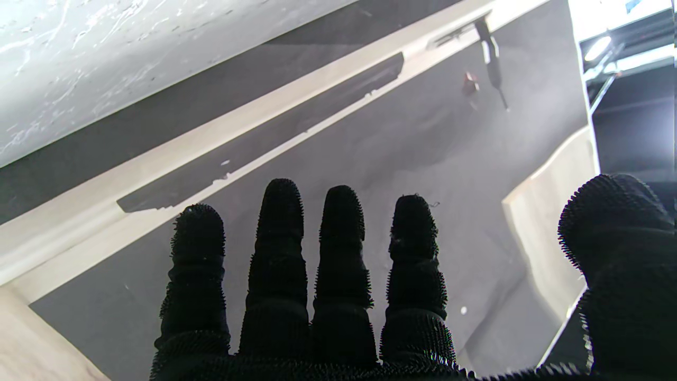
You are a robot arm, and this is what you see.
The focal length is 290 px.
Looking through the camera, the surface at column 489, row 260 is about 79.2 cm away.
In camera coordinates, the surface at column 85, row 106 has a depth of 33.0 cm.
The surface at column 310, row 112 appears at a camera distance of 53.0 cm.
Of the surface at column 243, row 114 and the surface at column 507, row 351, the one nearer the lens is the surface at column 243, row 114.
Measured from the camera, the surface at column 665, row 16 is 211.7 cm away.
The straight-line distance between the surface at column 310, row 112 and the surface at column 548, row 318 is 102.9 cm.
